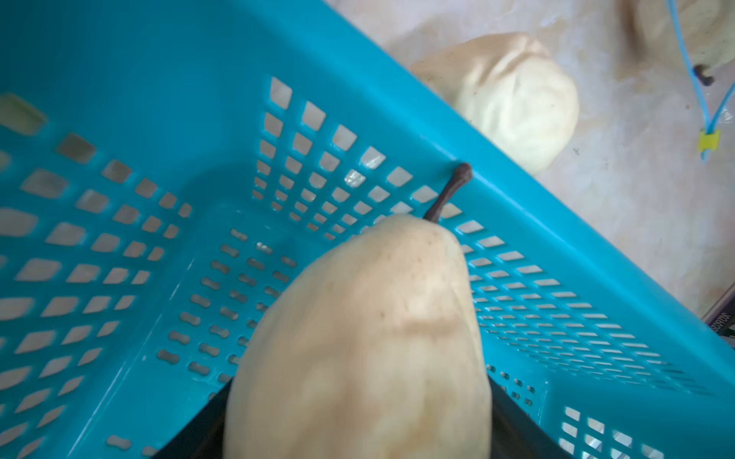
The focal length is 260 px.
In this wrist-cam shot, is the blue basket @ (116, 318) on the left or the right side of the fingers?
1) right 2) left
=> 2
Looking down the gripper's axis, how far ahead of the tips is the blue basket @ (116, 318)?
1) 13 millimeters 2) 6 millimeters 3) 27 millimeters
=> 3
